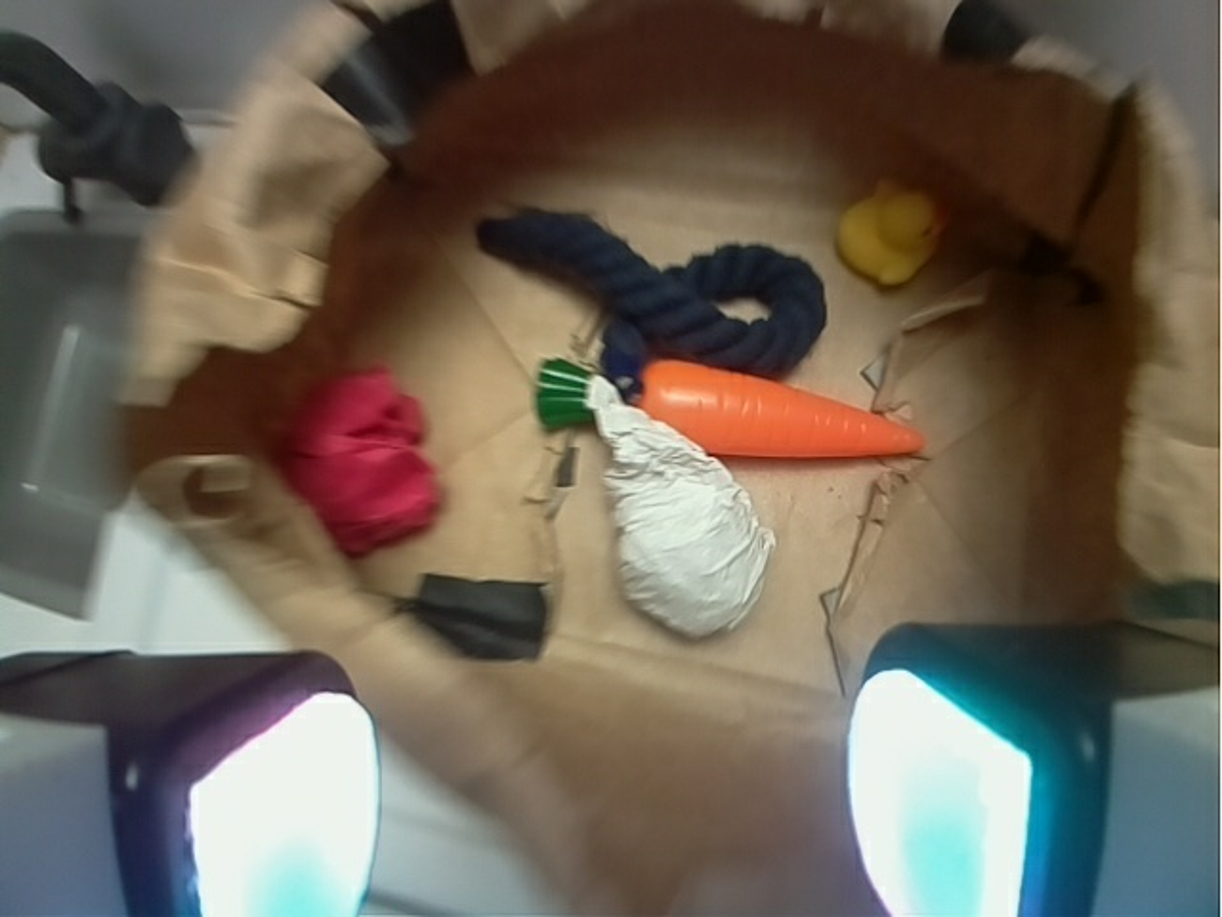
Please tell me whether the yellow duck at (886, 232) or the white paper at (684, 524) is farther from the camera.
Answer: The yellow duck
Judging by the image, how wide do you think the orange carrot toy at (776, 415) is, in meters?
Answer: About 0.024 meters
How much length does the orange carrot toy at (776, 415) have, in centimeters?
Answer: About 9.6 centimeters
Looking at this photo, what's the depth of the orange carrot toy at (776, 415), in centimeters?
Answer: About 20.8 centimeters
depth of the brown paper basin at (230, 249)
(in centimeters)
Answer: About 14.1 centimeters
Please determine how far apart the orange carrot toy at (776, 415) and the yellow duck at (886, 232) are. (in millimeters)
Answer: About 77 millimeters
